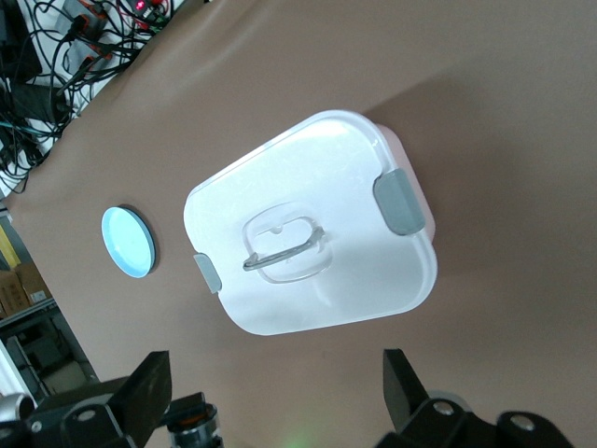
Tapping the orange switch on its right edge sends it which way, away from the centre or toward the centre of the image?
Away from the centre.
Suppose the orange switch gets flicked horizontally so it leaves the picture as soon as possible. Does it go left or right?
Left.
